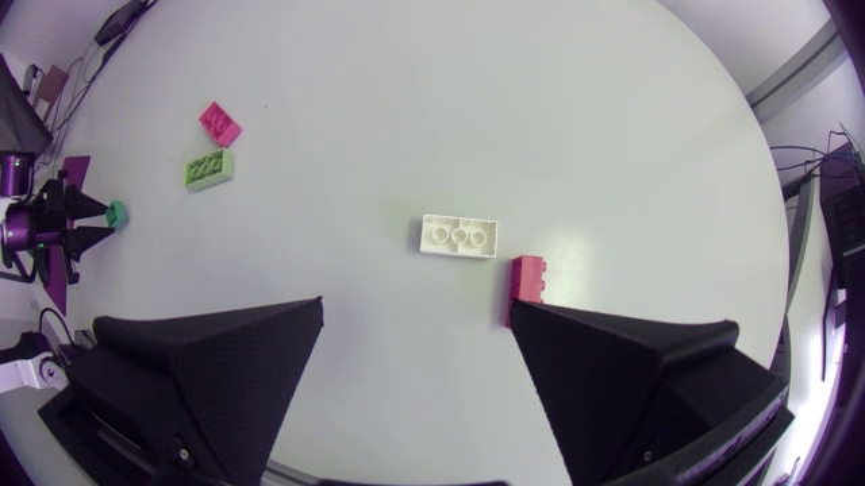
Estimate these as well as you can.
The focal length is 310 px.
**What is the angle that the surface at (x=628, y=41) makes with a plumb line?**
approximately 90 deg

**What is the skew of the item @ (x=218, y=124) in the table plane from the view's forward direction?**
approximately 50 deg

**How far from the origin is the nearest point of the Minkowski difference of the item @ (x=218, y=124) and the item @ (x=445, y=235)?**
approximately 23.9 cm

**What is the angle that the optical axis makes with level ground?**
approximately 82 deg

